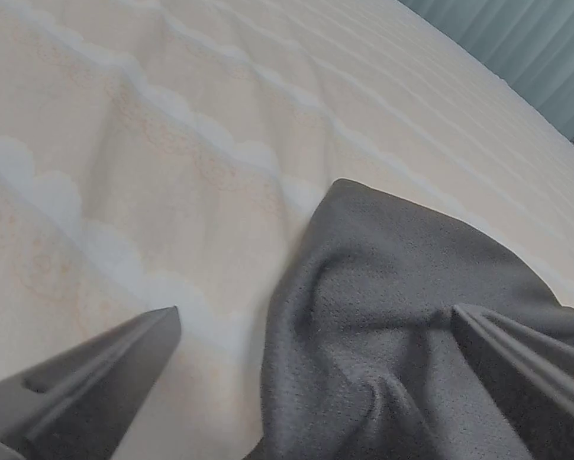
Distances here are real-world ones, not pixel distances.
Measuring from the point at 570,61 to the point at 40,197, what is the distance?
1.858 m

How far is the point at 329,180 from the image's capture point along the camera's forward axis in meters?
0.160

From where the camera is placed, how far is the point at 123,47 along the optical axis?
5.65 inches

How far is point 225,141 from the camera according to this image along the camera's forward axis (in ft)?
0.466

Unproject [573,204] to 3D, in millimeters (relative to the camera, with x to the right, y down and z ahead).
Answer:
(480, -18, 390)

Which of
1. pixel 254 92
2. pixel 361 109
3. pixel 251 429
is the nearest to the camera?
pixel 251 429

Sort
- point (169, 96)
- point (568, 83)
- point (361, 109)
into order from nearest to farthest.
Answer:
1. point (169, 96)
2. point (361, 109)
3. point (568, 83)

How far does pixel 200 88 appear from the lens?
0.154 m

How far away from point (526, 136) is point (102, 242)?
0.695 meters

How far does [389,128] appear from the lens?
22.7 cm

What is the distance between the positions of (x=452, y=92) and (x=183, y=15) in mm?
395

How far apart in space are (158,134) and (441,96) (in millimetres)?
365

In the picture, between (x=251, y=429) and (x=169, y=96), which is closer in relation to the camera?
(x=251, y=429)

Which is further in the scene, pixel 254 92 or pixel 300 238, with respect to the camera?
pixel 254 92

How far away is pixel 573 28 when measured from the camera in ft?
2.789

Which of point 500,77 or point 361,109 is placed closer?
point 361,109

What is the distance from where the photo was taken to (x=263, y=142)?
15.2cm

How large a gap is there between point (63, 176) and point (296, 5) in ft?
1.130

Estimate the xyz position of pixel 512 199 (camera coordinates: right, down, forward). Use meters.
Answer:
(0.230, -0.022, 0.266)

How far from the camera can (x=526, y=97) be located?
46.47 inches

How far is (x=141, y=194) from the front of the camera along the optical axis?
110 mm

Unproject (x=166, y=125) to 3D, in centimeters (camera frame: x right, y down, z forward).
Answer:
(-5.6, -4.6, 13.1)

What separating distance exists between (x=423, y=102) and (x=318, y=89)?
16.3 centimetres
